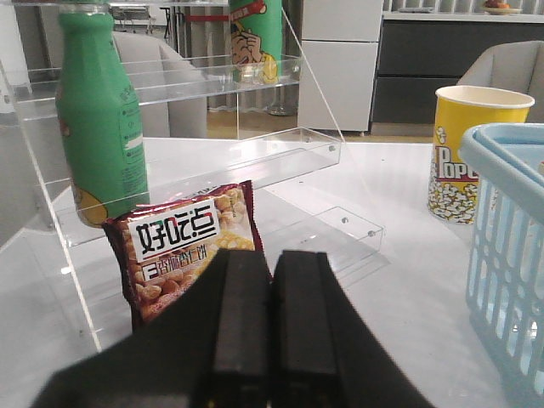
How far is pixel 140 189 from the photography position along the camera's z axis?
385 mm

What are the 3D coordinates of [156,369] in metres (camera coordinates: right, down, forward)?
(-0.018, 0.029, 0.065)

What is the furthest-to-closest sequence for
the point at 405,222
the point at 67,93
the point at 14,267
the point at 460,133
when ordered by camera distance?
the point at 405,222 → the point at 460,133 → the point at 14,267 → the point at 67,93

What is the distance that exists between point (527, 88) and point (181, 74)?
1.64 meters

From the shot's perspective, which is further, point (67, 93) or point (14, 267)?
point (14, 267)

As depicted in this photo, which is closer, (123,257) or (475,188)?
(123,257)

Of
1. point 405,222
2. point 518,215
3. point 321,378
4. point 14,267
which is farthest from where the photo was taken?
point 405,222

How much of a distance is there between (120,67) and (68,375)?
1.080 ft

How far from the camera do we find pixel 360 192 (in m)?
0.70

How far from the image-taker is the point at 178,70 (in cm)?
45.8

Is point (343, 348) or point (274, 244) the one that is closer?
point (343, 348)

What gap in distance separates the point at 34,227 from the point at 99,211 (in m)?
0.27

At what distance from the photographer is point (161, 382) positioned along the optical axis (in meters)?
0.06

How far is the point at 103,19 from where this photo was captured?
0.33 metres

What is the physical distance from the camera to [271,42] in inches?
20.44

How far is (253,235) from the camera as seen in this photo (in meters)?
0.42

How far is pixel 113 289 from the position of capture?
1.501 ft

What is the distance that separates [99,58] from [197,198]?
0.14 m

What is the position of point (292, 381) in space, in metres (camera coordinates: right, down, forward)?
(0.003, 0.032, 0.069)

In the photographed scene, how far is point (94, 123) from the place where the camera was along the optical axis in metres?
0.34

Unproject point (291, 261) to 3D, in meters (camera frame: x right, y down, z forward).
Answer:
(0.005, 0.019, 0.106)

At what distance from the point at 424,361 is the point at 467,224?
11.32 inches

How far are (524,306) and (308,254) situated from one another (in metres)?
0.28
